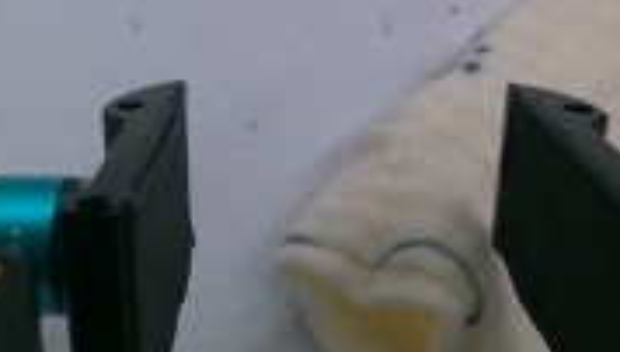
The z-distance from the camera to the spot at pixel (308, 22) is 157 mm.
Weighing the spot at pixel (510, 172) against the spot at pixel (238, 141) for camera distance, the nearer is the spot at pixel (510, 172).
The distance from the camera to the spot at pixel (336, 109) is 148 mm.
